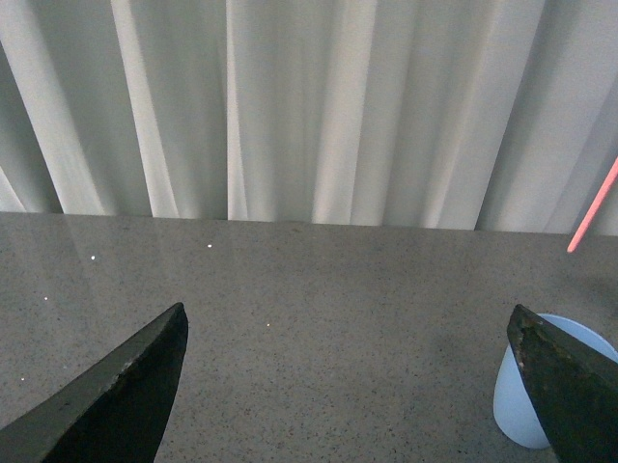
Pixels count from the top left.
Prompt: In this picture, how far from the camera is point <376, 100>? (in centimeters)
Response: 54.4 centimeters.

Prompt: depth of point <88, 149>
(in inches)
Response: 23.6 inches.

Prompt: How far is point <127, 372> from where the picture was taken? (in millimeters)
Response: 72 millimeters.

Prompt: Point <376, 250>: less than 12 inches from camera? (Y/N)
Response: N.

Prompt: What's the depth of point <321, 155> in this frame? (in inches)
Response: 24.0 inches.

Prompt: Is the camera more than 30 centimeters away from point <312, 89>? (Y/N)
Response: Y.

